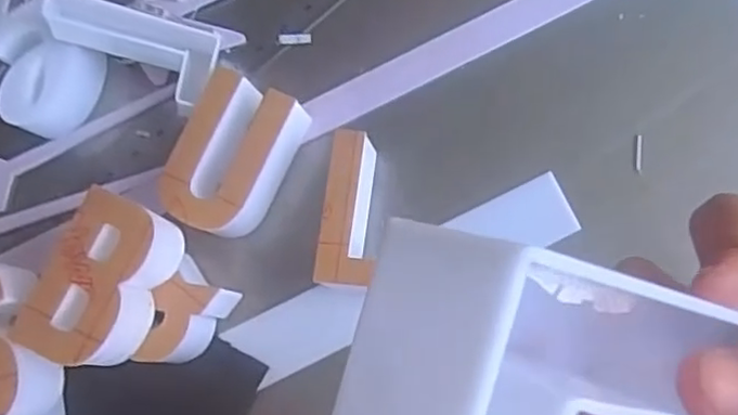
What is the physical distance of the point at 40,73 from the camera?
0.567 m

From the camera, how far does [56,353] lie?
0.467 m

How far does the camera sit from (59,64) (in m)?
0.568

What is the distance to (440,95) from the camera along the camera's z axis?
0.545 meters

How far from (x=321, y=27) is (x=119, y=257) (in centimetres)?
23.6

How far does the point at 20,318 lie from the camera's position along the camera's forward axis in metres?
0.472

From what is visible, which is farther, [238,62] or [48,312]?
[238,62]

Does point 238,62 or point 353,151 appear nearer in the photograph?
point 353,151

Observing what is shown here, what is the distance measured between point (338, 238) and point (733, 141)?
30.5 centimetres

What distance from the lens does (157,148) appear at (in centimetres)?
57.8

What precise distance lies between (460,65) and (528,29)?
60 mm

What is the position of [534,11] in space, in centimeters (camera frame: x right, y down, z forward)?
(13.3, -15.4, 54.1)

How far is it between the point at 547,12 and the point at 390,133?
6.09 inches

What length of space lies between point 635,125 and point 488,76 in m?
0.120

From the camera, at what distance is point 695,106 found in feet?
1.651

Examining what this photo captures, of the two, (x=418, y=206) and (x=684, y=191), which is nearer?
(x=684, y=191)

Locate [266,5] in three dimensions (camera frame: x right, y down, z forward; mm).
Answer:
(-76, -159, 585)

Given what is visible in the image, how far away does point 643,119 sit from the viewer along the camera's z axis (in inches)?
19.76

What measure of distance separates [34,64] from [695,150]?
0.498 m

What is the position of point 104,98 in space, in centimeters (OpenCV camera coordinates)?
(-20.5, -8.5, 60.5)

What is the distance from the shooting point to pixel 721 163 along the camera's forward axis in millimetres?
493
